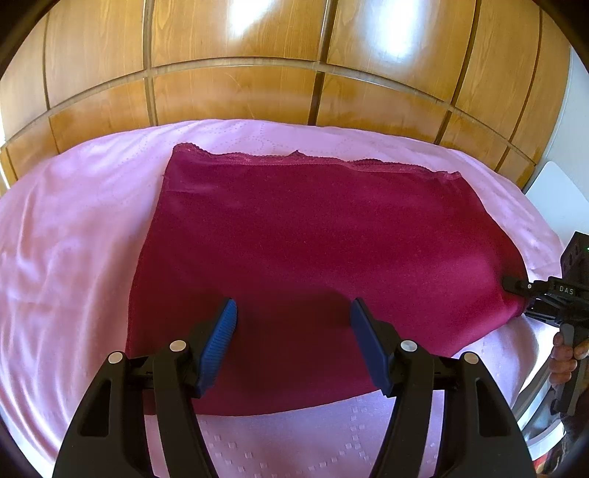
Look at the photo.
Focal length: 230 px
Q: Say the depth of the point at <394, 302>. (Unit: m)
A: ~0.146 m
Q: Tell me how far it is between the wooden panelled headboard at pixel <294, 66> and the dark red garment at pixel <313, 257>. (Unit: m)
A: ~0.441 m
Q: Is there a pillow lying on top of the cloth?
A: No, there isn't.
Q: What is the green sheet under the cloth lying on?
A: The sheet under the cloth is pink, not green, and it covers what looks like a bed.
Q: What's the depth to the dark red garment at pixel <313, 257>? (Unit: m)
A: ~0.158 m
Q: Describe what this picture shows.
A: A dark red piece of fabric is spread on a pink sheet in front of shiny wooden panels, with black gripper fingers with blue pads in the foreground and a hand holding another black device gripping the fabric's right edge.
